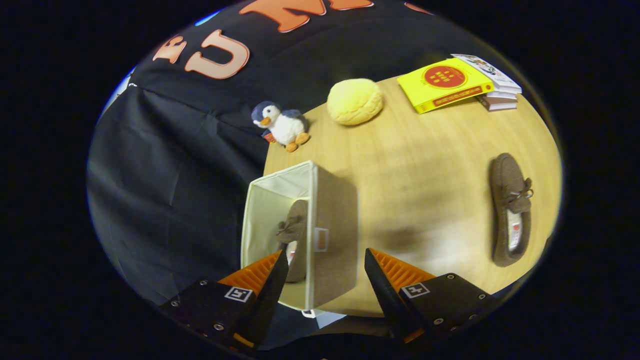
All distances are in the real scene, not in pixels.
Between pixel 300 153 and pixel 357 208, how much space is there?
1.043 feet

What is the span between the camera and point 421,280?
0.078 meters

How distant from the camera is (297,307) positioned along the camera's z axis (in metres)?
0.174

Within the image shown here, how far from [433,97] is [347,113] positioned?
0.753 ft

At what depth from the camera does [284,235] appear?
0.369 m

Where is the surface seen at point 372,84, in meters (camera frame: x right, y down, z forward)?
(0.127, -0.313, 0.344)

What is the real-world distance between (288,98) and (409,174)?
2.193 ft

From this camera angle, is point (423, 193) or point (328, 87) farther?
point (328, 87)

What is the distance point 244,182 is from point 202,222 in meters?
0.369

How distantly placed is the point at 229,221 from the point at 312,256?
0.717 m

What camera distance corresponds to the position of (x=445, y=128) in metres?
0.284

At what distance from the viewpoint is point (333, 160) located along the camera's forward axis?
0.464 metres

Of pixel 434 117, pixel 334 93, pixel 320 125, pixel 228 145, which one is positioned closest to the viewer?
pixel 434 117

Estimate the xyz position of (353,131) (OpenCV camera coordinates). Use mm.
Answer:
(84, -184, 452)

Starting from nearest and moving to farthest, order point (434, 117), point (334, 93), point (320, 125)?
1. point (434, 117)
2. point (334, 93)
3. point (320, 125)

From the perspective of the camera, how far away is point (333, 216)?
266 mm

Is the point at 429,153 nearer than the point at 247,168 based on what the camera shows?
Yes

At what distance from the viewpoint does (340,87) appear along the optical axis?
1.214 ft

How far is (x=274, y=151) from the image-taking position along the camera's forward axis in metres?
0.664

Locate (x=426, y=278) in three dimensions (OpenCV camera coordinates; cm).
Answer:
(7.0, 7.3, 7.9)

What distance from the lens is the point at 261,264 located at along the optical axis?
0.371ft

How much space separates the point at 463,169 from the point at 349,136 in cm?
32.7

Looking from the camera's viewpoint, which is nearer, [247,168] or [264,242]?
[264,242]
